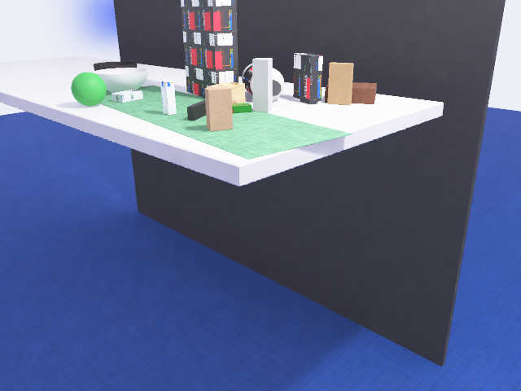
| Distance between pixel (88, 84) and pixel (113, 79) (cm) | 13.5 cm |
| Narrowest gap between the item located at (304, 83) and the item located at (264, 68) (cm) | 9.0 cm |
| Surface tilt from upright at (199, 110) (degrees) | 1 deg |
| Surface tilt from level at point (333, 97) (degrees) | 90 deg |
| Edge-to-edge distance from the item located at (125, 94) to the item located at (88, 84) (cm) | 2.3 cm |
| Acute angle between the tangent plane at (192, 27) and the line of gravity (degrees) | 0 deg |
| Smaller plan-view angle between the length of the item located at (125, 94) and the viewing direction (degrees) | 35 deg |
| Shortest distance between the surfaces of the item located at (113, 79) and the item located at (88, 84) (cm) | 7.3 cm |
